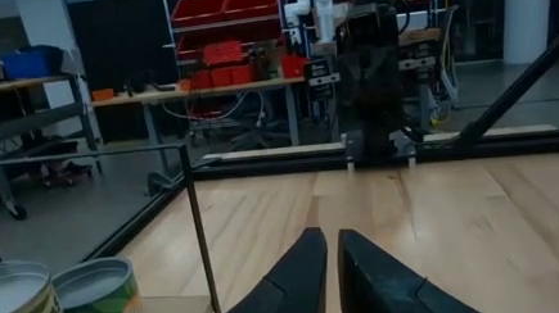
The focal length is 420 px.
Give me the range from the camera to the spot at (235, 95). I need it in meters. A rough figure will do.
3.7
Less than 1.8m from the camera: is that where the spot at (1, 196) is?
no
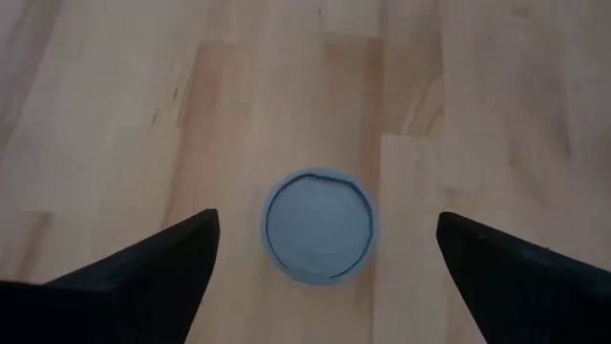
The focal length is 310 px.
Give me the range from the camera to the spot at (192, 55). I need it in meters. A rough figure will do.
0.2
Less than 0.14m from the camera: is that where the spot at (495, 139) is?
no
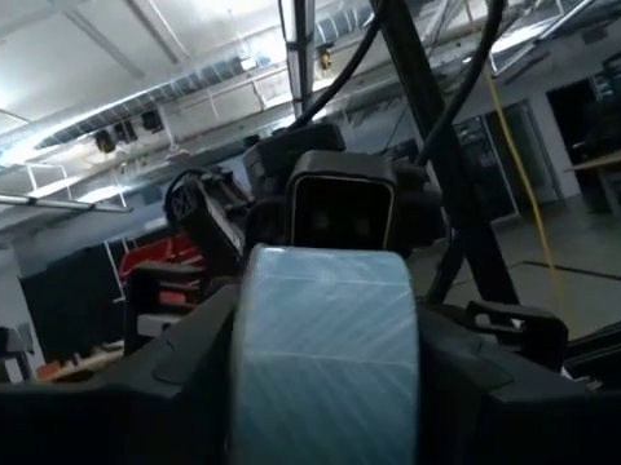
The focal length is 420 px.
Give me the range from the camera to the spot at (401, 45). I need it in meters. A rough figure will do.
0.6
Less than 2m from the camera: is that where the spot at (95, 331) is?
no
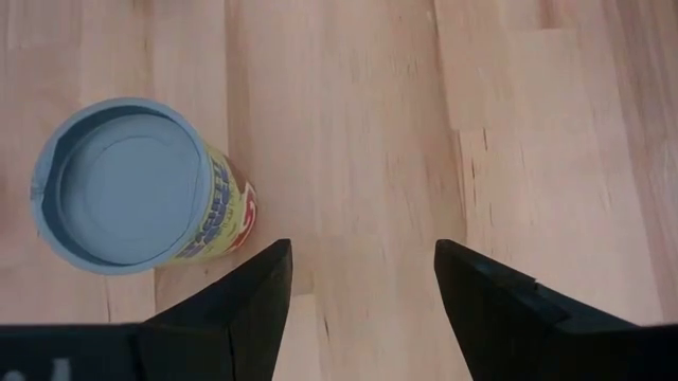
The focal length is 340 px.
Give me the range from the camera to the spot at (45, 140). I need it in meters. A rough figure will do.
0.2
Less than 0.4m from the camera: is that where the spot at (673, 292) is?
yes
